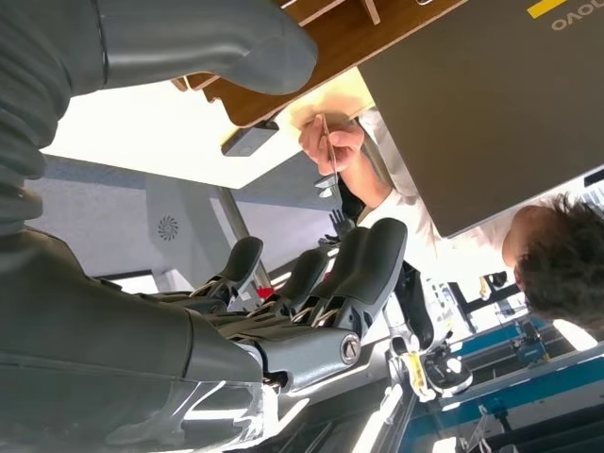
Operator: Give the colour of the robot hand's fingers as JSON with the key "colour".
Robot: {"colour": "black"}
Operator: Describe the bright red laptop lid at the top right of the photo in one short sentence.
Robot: The laptop lid is dark grey, not bright red.
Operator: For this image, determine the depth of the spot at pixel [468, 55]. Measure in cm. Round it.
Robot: 34
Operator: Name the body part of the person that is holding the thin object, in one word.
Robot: Hand
